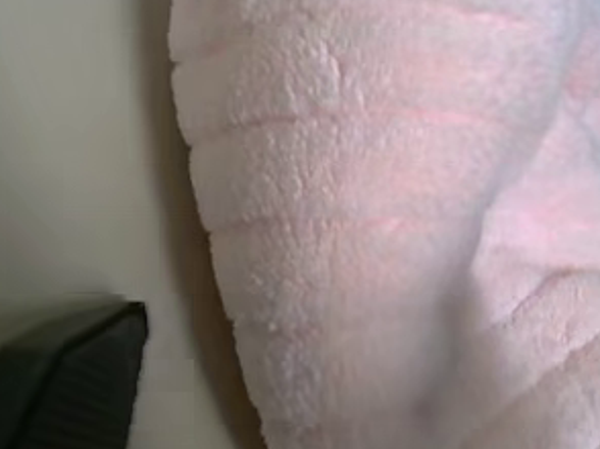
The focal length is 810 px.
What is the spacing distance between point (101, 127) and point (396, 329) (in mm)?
47

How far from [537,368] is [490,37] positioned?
50 millimetres

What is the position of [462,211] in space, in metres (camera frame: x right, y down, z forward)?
(0.020, -0.002, 0.098)

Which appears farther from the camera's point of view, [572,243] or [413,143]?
[572,243]

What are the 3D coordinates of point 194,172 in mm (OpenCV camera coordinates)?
(-14, -7, 109)

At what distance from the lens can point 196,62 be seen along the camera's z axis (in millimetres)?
109

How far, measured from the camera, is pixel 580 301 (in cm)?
13.0

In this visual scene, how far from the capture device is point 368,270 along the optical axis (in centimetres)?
9.8

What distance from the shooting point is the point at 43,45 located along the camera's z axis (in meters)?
0.11

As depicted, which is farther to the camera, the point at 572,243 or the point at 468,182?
the point at 572,243

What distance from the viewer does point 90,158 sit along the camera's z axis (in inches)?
4.15

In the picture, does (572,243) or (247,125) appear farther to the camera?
(572,243)

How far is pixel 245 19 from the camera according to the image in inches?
3.61

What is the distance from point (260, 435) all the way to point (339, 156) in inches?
1.58

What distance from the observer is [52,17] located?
110mm

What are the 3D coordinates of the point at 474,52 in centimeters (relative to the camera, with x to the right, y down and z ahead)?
(2.1, -2.1, 9.7)

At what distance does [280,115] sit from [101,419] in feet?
0.12

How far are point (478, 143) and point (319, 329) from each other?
0.03 m

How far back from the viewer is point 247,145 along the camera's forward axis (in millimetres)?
96

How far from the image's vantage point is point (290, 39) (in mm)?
89
